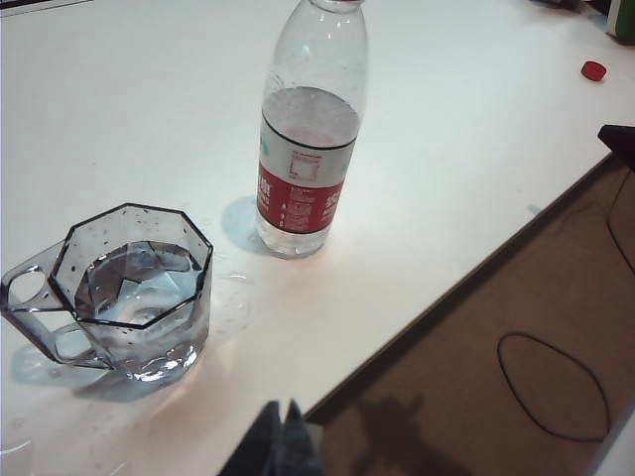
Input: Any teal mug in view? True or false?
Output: False
